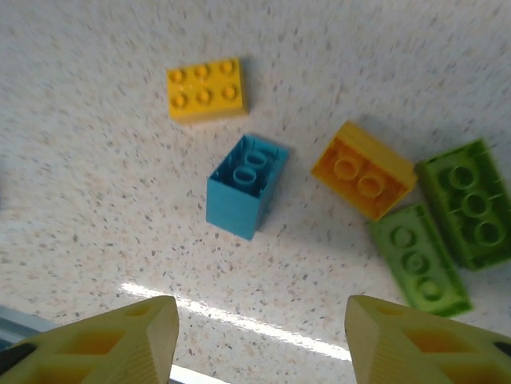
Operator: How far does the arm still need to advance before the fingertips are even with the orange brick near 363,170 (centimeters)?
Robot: Estimated 8.8 cm.
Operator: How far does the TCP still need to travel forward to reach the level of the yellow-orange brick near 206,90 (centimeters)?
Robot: Close to 13.4 cm.
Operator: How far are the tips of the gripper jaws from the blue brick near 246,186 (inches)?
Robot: 3.6 in in a straight line.
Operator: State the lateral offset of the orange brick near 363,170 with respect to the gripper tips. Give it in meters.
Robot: Should be 0.055 m right.
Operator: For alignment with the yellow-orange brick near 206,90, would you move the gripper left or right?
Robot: Pretty sure it's left.
